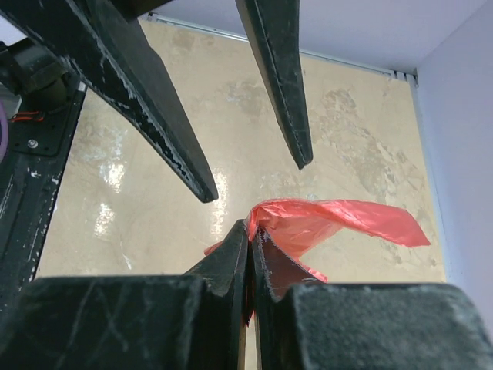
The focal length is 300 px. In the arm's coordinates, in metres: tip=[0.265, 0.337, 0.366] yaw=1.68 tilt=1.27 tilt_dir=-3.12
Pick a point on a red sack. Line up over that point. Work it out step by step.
Red sack: at (298, 223)
Spot straight below the gripper: (249, 226)
Offset right in the image ≈ 0.016 m
Offset up in the image ≈ -0.004 m
Image right, in the arm's axes = (cos(yaw), sin(yaw)) = (cos(1.68), sin(1.68)) = (-0.109, 0.994)
Image up, in the arm's axes = (-sin(yaw), cos(yaw)) = (-0.994, -0.109)
Move = offset right × image right + offset up × image up = 0.016 × (-0.109, 0.994) + (-0.004) × (-0.994, -0.109) = (0.002, 0.016) m
New position = tip + move = (0.265, 0.337) + (0.002, 0.016) = (0.267, 0.353) m
Distance to move = √(0.002² + 0.016²) = 0.016 m
Lined up already (within 0.02 m)? 0.016 < 0.02, so yes
